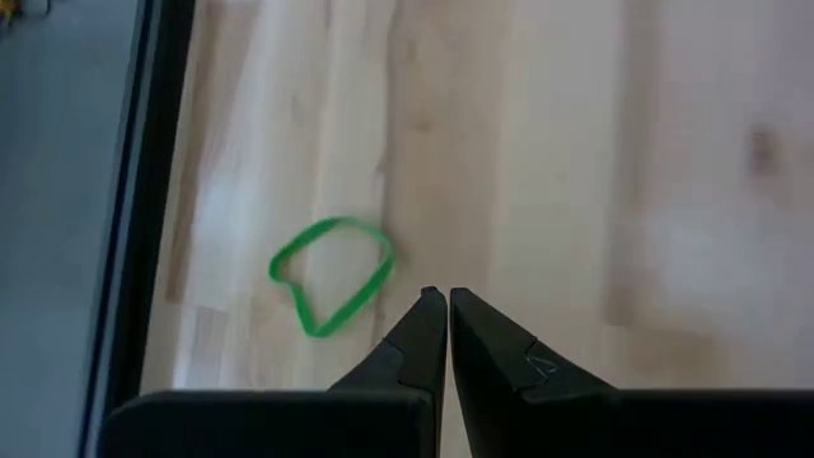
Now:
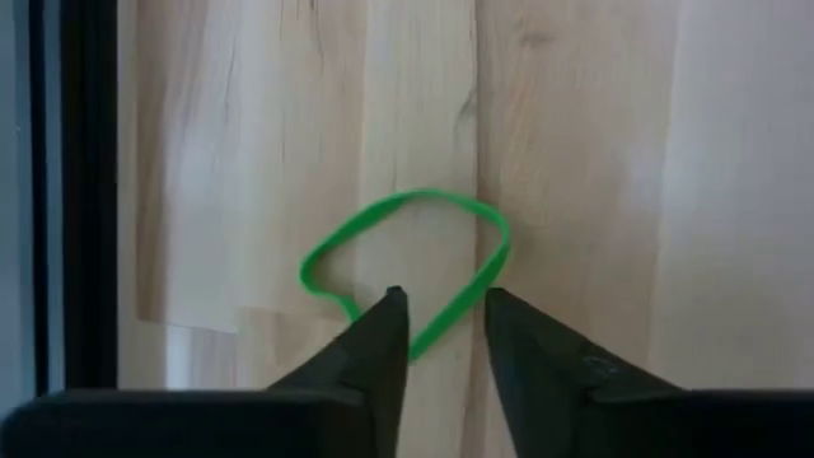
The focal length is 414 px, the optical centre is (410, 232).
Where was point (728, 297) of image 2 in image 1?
[532, 293]
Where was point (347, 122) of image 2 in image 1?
[308, 174]
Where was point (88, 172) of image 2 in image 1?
[148, 199]
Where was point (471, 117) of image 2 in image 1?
[382, 174]
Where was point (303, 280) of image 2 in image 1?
[270, 274]
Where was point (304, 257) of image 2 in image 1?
[274, 260]
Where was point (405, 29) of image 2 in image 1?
[346, 118]
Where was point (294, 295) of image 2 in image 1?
[265, 286]
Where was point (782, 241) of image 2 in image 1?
[564, 257]
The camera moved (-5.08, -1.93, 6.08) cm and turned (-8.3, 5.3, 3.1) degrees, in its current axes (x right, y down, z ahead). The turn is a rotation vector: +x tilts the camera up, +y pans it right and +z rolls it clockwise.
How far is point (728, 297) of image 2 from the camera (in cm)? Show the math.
Same point in image 1: (532, 293)
Lens distortion: small
Corrected for the turn = (532, 293) rotated by (8.3, -5.3, -3.1) degrees = (492, 226)
Parallax in x = 492 - 728 = -236 px
Pixels from centre = 492 - 410 = 82 px
Depth = (focal length * move right - pixels from centre * move ahead) / parallax = (414 * (-5.08) - 82 * 6.08) / (-236) = (-2103.12 - 498.56) / (-236) = -2601.68 / (-236) = 11.0 cm
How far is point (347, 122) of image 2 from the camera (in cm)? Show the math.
Same point in image 1: (308, 174)
Lens distortion: small
Corrected for the turn = (308, 174) rotated by (8.3, -5.3, -3.1) degrees = (257, 116)
Parallax in x = 257 - 347 = -90 px
Pixels from centre = 257 - 410 = -153 px
Depth = (focal length * move right - pixels from centre * move ahead) / parallax = (414 * (-5.08) - (-153) * 6.08) / (-90) = (-2103.12 - (-930.24)) / (-90) = -1172.88 / (-90) = 13.0 cm
